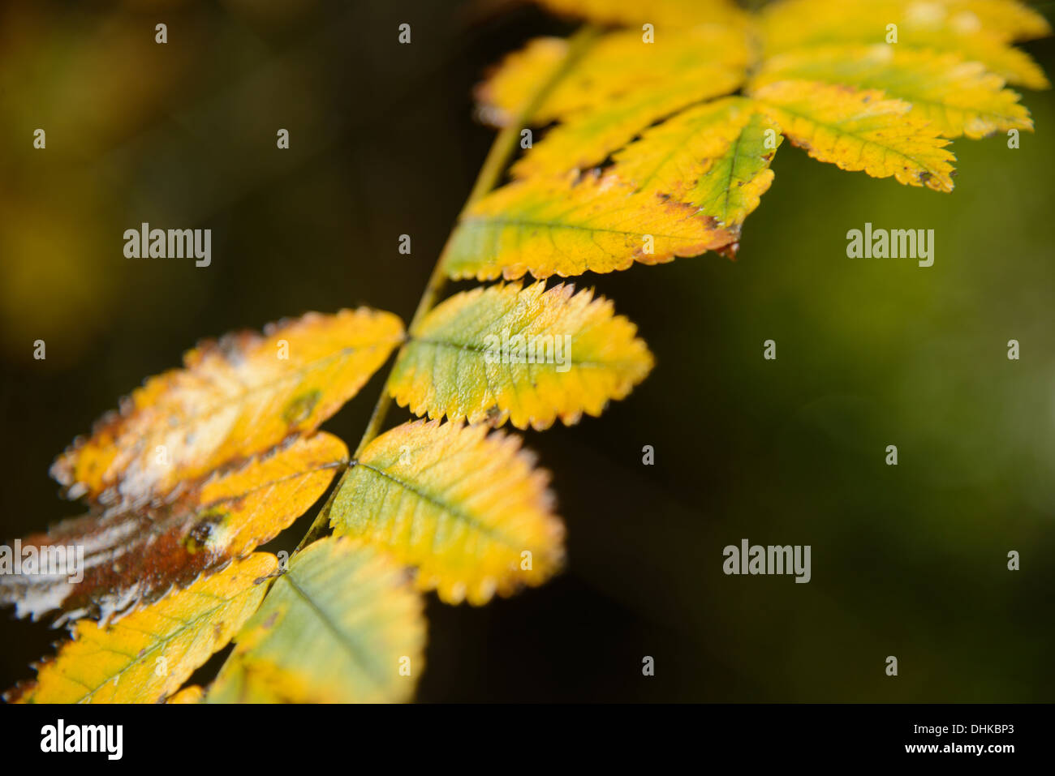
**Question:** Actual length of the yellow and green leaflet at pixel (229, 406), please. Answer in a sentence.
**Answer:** The longest side of the yellow and green leaflet at pixel (229, 406) is approximately 0.032 meters.

